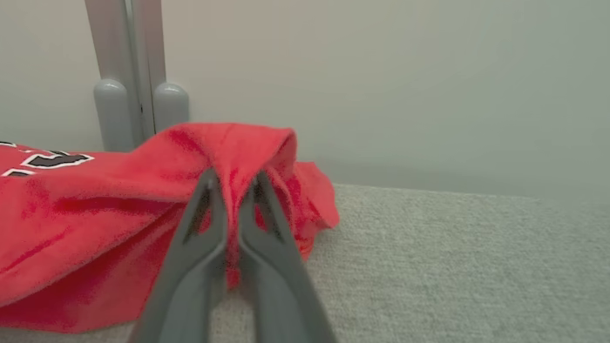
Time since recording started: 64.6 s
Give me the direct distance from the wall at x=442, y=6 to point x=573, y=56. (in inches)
Roughly 5.6 in.

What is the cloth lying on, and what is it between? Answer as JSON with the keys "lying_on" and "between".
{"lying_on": "grey textured surface", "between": "gripper fingers"}

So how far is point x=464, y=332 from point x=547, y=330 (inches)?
They're about 1.4 in apart.

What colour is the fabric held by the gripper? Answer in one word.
Red

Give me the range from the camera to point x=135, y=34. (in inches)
The camera is 16.0 in from point x=135, y=34.

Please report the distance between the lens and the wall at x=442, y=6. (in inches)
The wall at x=442, y=6 sits about 16.1 in away.

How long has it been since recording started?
It has been 64.6 s since recording started.

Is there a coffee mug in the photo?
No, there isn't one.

